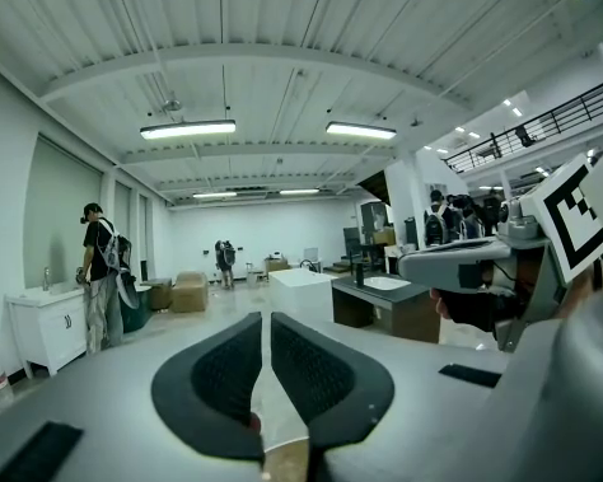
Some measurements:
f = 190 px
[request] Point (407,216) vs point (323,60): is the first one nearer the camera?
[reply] no
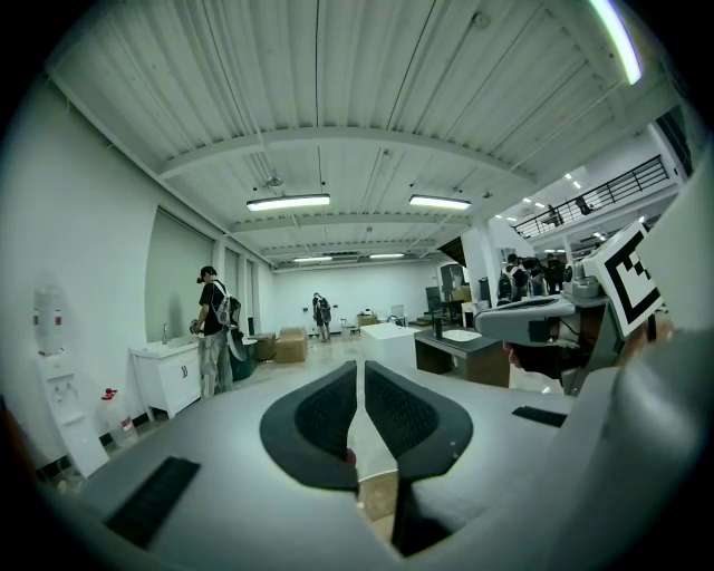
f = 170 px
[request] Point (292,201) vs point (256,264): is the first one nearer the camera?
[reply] yes
